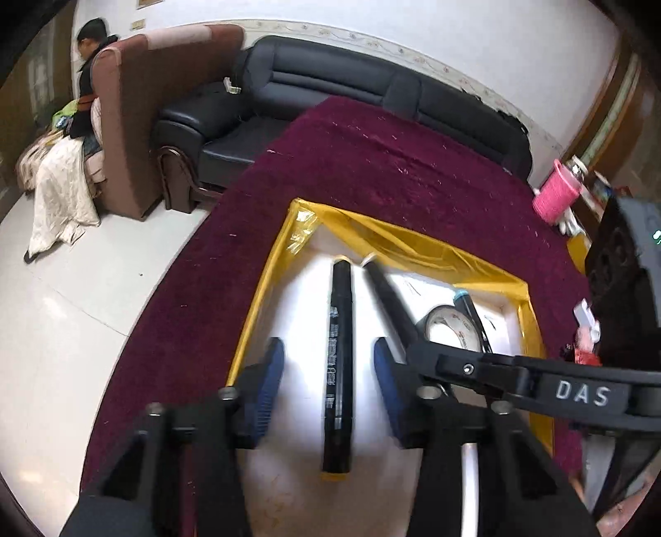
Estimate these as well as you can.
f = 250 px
Q1. Need depth of the spot at pixel (329, 136) from the camera. Answer in inches. No need to be exact.
A1. 13in

Q2. Does the photo show an armchair? Write 1 for yes and 0 for no.
A2. 1

Q3. Locate a grey tape roll and estimate the distance from the camera (inches). If something is missing from the image, reply unknown.
A3. (448, 331), 7in

Q4. At which pixel can you see the yellow-rimmed tray, and how far away, in inches? If something is missing from the image, reply unknown.
A4. (417, 243), 7in

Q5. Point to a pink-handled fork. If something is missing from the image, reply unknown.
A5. unknown

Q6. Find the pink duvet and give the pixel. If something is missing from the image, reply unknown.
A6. unknown

Q7. Give me the range from the camera to the spot at pixel (215, 173). Answer in inches. No need to be exact.
A7. 36in

